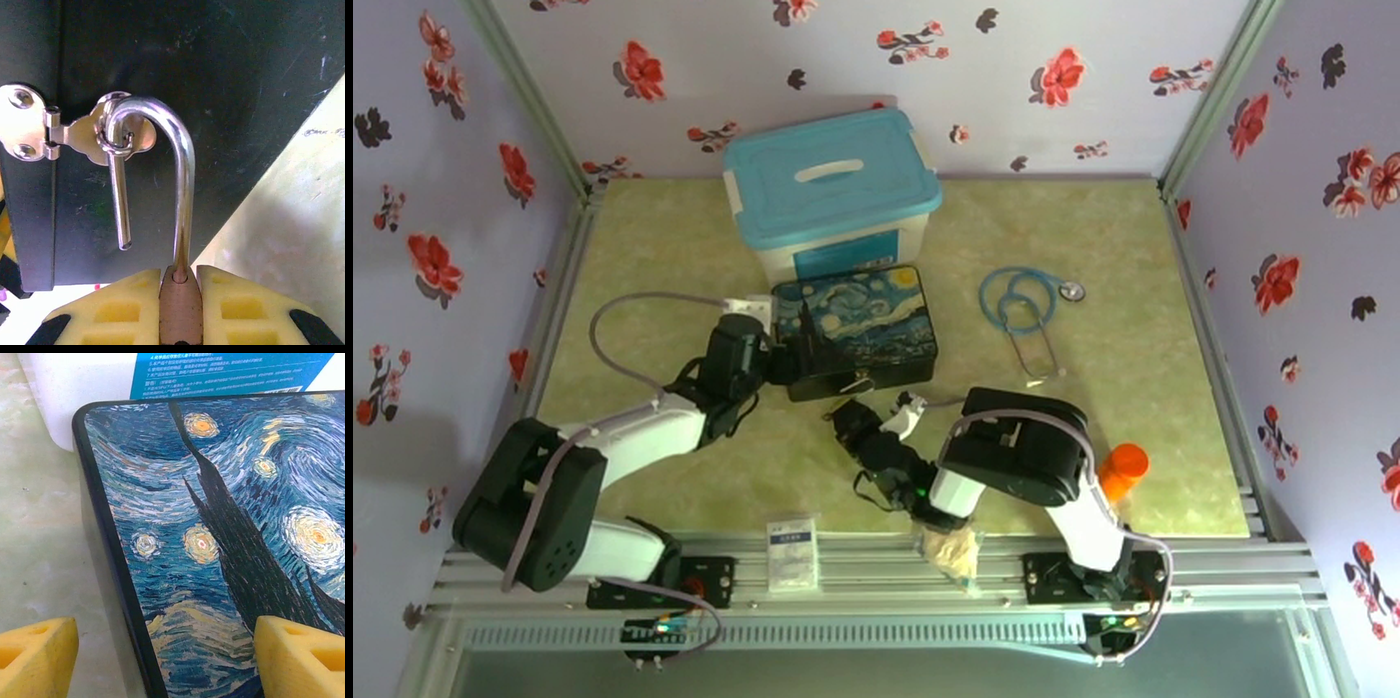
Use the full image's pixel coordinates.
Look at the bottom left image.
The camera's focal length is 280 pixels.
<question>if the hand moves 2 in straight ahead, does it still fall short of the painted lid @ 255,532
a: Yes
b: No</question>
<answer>b: No</answer>
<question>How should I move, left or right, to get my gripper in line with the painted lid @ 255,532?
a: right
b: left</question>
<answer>a: right</answer>
